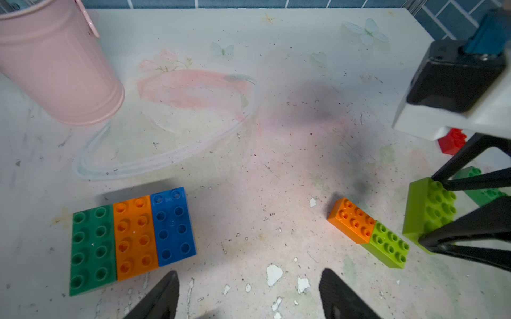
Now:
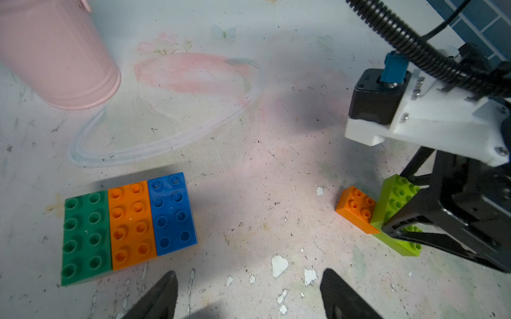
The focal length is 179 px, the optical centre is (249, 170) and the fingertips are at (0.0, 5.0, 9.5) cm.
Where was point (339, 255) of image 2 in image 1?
[331, 264]
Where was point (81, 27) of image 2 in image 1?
[89, 52]
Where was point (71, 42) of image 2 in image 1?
[80, 66]
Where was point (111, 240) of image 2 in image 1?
[116, 253]
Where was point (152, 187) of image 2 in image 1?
[155, 201]
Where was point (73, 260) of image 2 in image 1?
[81, 271]
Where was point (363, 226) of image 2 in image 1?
[353, 236]
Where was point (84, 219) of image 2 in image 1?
[91, 232]
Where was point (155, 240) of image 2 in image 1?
[157, 252]
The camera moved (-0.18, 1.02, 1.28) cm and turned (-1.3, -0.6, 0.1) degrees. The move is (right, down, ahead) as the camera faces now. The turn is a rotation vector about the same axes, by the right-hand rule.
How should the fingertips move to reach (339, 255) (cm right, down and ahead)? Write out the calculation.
Same point in image 1: (331, 264)
Lens distortion: small
With the camera's turn undone = (331, 264) rotated by (1.3, 0.6, -0.1) degrees = (332, 259)
Shift in x = 332 - 339 = -7 px, too small to triangulate
Depth by eye ≈ 20.6 cm
Right of the camera ≈ 10.4 cm
Down from the camera ≈ 9.1 cm
From the fingertips = (right, down, depth) - fingertips = (10.4, 9.1, 20.6) - (0.0, 5.0, 9.5) = (10.4, 4.1, 11.1) cm
Between the fingers? no
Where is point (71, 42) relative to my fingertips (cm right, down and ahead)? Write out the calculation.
Same point in image 1: (80, 66)
Lens distortion: small
With the camera's turn undone = (80, 66) rotated by (1.3, 0.6, -0.1) degrees = (81, 62)
Shift in y = 62 - 42 = 20 px
Pixels from centre = 62 - 170 = -108 px
Depth = (focal length * move down - pixels from centre * move ahead) / shift = (179 * 1.02 - (-108) * 1.28) / 20 = (182.58 - (-138.24)) / 20 = 320.82 / 20 = 16.0 cm
Right of the camera ≈ -15.9 cm
Down from the camera ≈ -10.7 cm
From the fingertips = (right, down, depth) - fingertips = (-15.9, -10.7, 16.0) - (0.0, 5.0, 9.5) = (-15.9, -15.7, 6.5) cm
Between the fingers? no
